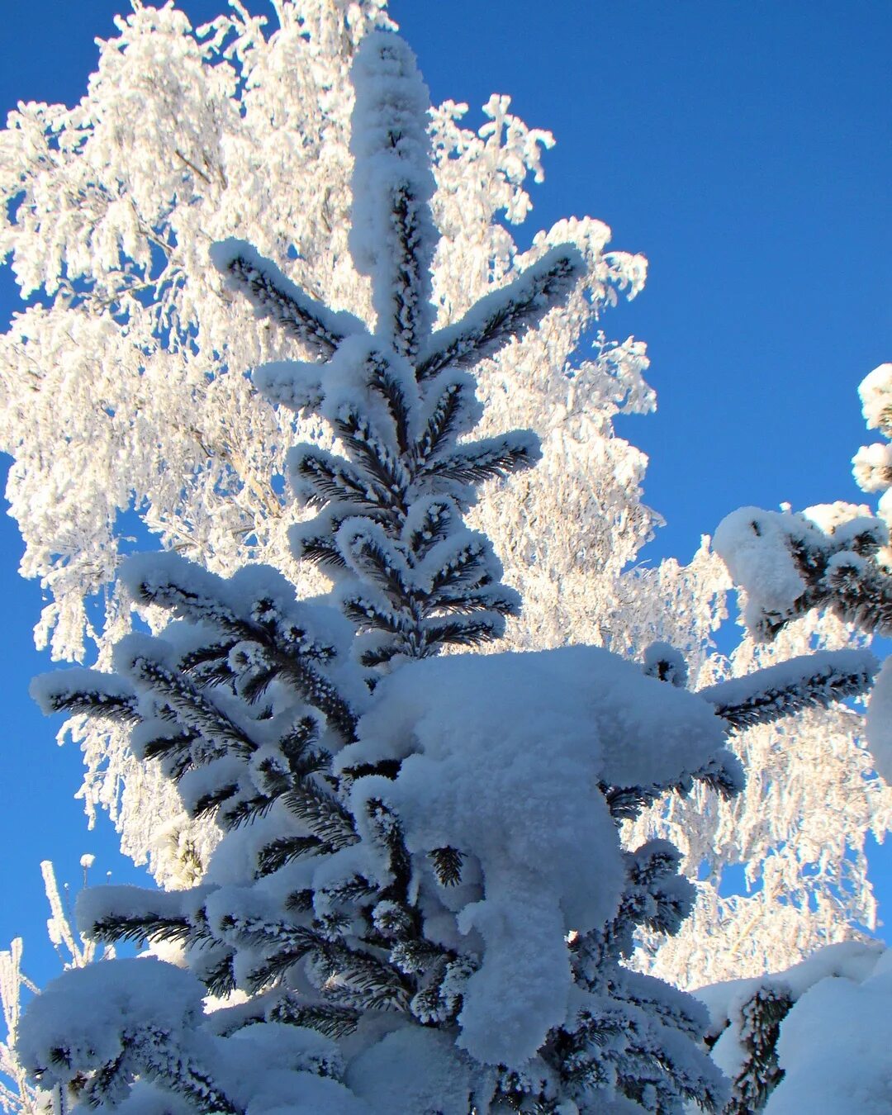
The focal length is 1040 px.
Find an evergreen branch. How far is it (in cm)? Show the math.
Pixel: (793, 685)
Endpoints: (715, 708), (878, 663)
Span in the image = √((878 − 715)² + (708 − 663)²) = 169 px
True span ≈ 18.8 cm
Depth = focal length × true span / span in the image = 1040 × 18.8 / 169 = 115.7 cm
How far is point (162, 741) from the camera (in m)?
1.12
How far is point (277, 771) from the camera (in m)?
1.06
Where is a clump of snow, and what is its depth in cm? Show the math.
Pixel: (525, 808)
Endpoints: (499, 1061), (542, 653)
Span in the image = √((542 − 499)² + (1061 − 653)²) = 410 px
True span ≈ 38.0 cm
Depth = focal length × true span / span in the image = 1040 × 38.0 / 410 = 96.4 cm
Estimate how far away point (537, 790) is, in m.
0.95
